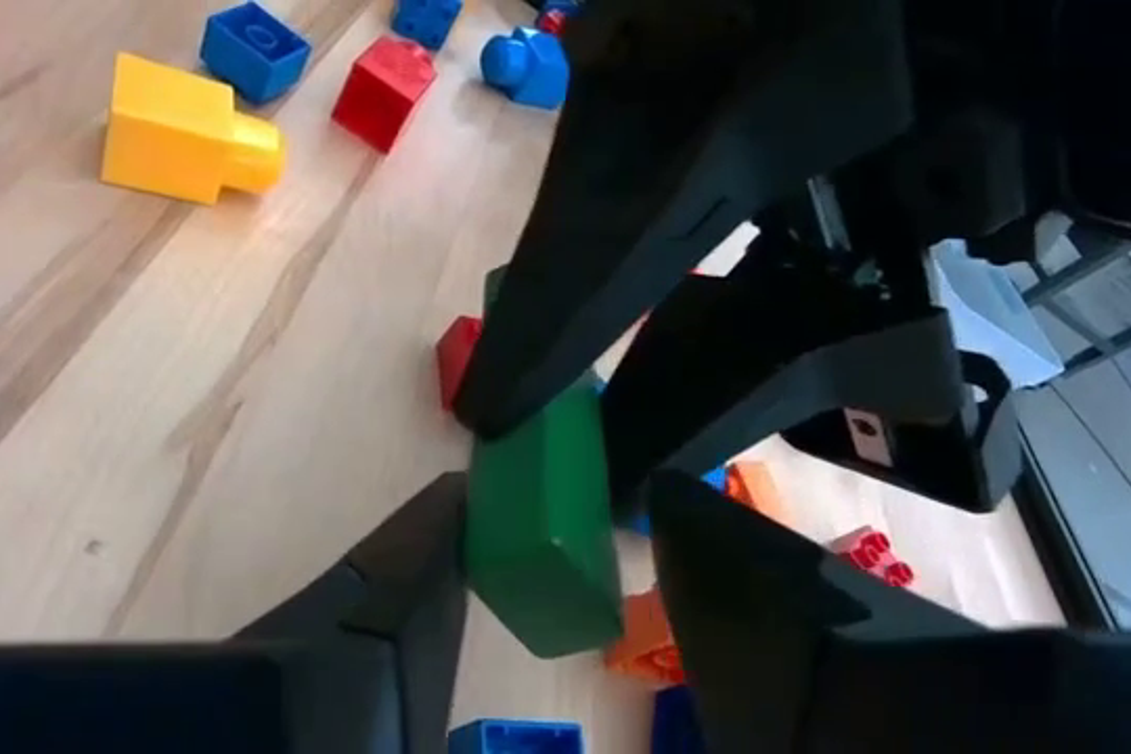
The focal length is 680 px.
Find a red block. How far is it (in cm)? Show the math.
Pixel: (390, 76)
Opposite edges: (355, 133), (411, 42)
Size in the image = sqrt((411 - 355)^2 + (133 - 42)^2) = 107 px
True size ≈ 5.1 cm
Depth = focal length * true size / size in the image = 680 * 5.1 / 107 = 32.4 cm
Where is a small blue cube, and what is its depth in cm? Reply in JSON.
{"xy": [526, 70], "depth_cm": 40.3}
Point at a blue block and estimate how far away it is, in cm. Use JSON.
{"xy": [256, 53], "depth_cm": 27.4}
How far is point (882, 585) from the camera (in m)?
0.068
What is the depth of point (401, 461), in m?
0.232
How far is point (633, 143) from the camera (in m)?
0.109
